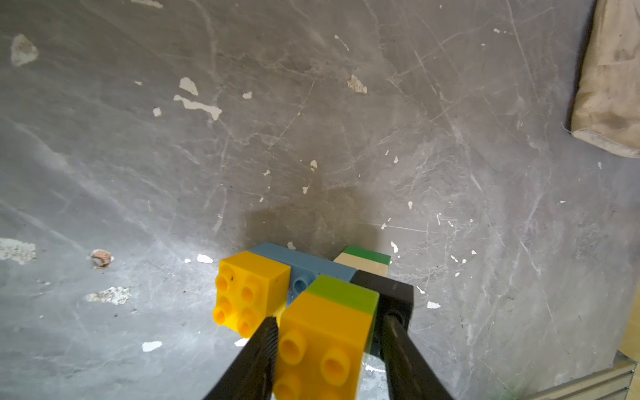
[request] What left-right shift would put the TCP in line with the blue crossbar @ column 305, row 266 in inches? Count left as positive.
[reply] 0.5
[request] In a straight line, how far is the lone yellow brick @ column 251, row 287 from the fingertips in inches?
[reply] 1.6
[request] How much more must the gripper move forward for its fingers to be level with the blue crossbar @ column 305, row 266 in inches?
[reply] 1.2
